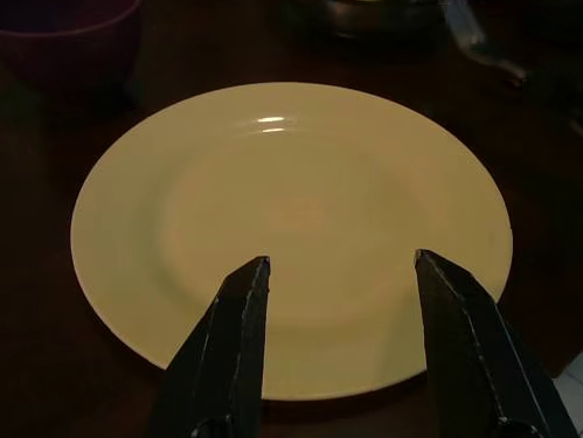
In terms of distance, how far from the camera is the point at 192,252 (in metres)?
0.238

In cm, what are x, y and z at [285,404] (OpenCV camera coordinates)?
(-0.2, 7.3, 19.0)

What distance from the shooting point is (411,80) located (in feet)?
1.197

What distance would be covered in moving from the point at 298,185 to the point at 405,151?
0.226 ft

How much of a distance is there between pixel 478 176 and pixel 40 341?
23.0cm

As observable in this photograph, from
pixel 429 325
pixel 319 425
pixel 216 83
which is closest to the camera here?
pixel 429 325

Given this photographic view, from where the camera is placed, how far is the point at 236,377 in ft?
0.233

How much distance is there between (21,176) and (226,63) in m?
0.173

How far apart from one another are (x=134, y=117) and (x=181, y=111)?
47 millimetres

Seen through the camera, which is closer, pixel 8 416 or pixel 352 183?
pixel 8 416

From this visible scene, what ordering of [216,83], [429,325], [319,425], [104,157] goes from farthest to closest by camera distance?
1. [216,83]
2. [104,157]
3. [319,425]
4. [429,325]

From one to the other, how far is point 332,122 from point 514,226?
0.408 feet

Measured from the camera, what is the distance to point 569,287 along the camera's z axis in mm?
237

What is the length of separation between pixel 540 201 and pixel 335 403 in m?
0.174

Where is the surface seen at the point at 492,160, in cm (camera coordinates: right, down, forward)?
(12.8, -3.7, 30.0)

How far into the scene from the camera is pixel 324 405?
0.189 meters

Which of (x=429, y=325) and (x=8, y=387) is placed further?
(x=8, y=387)

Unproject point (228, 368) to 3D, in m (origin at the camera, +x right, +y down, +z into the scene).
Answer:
(-0.009, 0.022, 0.072)

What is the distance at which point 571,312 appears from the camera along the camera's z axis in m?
0.228

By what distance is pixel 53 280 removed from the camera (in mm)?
230

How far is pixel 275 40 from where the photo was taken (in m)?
0.405

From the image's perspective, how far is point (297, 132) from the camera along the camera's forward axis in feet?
0.985

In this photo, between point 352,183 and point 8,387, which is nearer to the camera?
point 8,387
